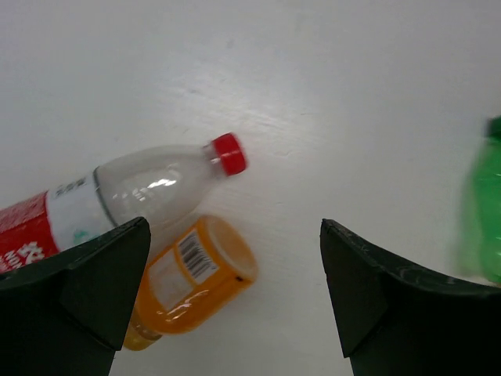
In the direction the gripper is pointing, how far off is the green bottle? [centimeters] Number only.
Answer: 7.0
What's the lateral misalignment of the green bottle relative to the jaws? [centimeters] Number only. Count right as positive.
Answer: 23.9
